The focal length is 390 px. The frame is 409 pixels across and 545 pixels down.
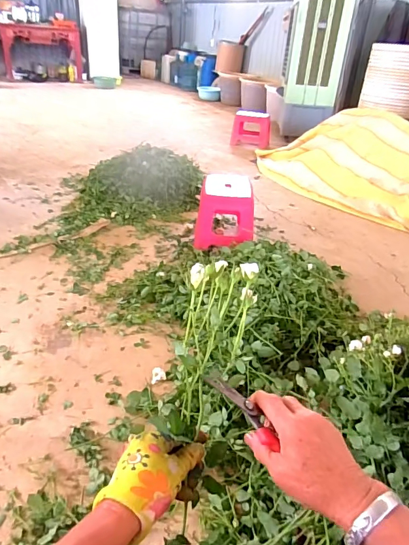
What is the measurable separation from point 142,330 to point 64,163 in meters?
1.868

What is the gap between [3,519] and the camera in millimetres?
751

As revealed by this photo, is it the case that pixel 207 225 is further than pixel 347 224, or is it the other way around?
pixel 347 224

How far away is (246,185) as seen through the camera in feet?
5.574

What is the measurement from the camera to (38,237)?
1.707m

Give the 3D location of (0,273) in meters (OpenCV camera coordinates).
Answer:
(-0.766, 0.004, 1.477)

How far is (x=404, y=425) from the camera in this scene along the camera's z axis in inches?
29.70

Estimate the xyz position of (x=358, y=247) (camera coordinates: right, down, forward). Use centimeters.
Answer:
(71.5, -11.7, 182.6)

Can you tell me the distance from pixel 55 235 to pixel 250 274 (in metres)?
1.440

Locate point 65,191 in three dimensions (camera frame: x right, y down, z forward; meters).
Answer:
(-0.783, -0.459, 2.215)

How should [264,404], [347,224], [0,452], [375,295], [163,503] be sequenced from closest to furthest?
1. [163,503]
2. [264,404]
3. [0,452]
4. [375,295]
5. [347,224]

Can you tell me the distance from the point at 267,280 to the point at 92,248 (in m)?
0.811

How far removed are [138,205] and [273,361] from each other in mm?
1196

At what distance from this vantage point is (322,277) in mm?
1451

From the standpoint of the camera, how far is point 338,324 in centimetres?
119.2

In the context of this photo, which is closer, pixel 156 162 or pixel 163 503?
pixel 163 503

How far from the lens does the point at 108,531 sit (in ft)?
1.100

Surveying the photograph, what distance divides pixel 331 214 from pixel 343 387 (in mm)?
1397

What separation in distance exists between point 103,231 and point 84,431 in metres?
1.104

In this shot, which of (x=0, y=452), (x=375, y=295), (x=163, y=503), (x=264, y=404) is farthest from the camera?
(x=375, y=295)

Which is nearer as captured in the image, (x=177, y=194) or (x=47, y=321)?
(x=47, y=321)

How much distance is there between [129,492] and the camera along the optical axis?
36.2cm

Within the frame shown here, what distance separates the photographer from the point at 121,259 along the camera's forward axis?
5.299ft
